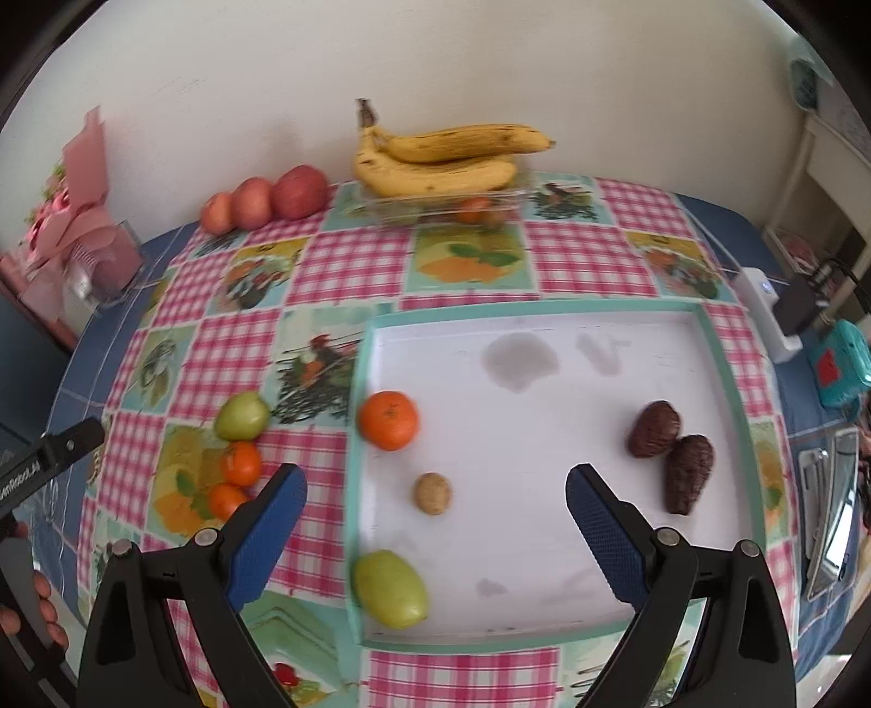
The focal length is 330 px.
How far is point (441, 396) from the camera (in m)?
0.242
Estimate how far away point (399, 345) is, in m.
0.266
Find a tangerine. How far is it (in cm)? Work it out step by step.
Position in the image: (388, 420)
Edges: (356, 421), (419, 421)
Apparent size = 419 - 356 = 63 px
True size: about 4.1 cm
Distance from the camera = focal length * true size / apparent size = 330 * 4.1 / 63 = 21.5 cm
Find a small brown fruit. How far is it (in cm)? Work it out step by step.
Position in the image: (433, 493)
Edges: (432, 472), (432, 516)
Apparent size = 516 - 472 = 44 px
True size: about 2.7 cm
Distance from the camera = focal length * true size / apparent size = 330 * 2.7 / 44 = 20.3 cm
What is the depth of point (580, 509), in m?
0.092
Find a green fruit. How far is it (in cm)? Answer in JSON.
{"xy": [390, 589], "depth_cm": 15.4}
